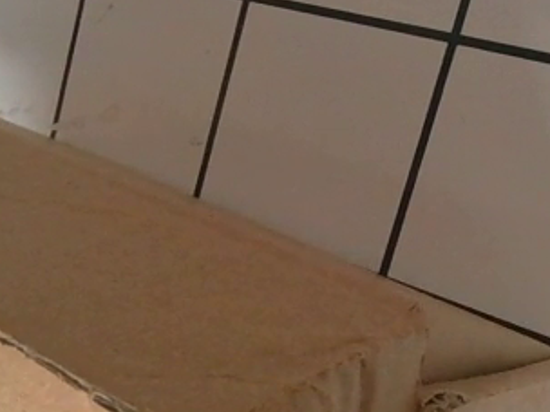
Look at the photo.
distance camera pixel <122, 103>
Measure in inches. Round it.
14
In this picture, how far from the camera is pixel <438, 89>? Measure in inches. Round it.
11
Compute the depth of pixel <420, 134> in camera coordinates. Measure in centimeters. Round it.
29
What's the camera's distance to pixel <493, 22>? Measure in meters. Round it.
0.27
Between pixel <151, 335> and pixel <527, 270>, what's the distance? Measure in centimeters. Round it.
21
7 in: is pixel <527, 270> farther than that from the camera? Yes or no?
yes
